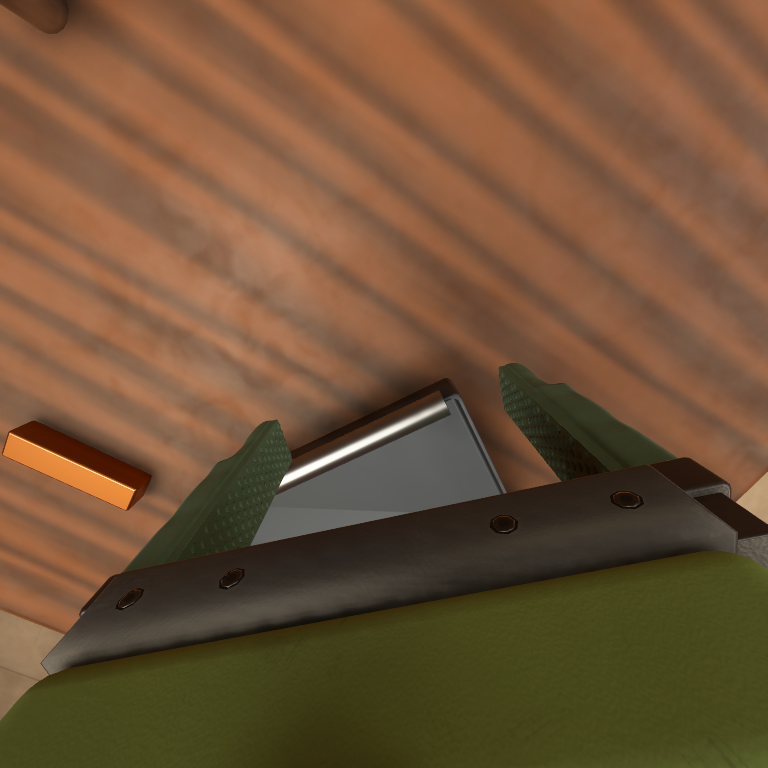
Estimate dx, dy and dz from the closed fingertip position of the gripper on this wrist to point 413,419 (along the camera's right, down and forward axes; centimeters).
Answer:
(1.3, 0.5, 2.6)

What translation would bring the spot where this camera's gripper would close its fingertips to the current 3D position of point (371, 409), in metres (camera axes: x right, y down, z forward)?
(-0.012, 0.003, 0.077)

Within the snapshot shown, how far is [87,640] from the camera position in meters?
0.063

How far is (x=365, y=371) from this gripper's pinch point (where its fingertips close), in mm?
74

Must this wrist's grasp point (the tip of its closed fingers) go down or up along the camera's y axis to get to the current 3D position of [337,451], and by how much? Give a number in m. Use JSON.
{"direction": "down", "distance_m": 0.024}

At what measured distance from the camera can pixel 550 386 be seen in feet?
0.453

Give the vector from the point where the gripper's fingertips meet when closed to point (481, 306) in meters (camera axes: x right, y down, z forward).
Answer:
(0.060, -0.066, 0.055)

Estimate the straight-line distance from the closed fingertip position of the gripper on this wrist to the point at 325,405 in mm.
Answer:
89

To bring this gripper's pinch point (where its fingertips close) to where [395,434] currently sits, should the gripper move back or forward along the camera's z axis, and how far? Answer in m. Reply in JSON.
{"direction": "forward", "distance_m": 0.029}

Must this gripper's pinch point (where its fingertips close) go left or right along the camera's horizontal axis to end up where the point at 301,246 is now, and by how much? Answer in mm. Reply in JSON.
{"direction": "left", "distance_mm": 54}

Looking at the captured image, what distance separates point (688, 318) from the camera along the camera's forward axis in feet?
0.791

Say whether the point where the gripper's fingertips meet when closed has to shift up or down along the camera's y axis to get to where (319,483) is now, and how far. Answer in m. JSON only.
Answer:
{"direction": "down", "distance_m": 0.059}

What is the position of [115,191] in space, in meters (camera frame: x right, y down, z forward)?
(-0.159, -0.114, 0.220)

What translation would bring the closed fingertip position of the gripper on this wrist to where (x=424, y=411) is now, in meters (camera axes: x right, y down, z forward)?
(0.020, 0.000, 0.025)

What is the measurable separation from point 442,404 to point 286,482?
105 millimetres

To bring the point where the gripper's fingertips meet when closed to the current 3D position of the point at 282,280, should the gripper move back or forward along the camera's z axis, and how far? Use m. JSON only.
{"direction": "forward", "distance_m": 0.050}

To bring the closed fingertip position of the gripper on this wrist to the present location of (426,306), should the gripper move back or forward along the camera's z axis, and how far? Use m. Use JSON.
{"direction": "forward", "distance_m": 0.055}

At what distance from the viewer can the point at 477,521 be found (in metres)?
0.067
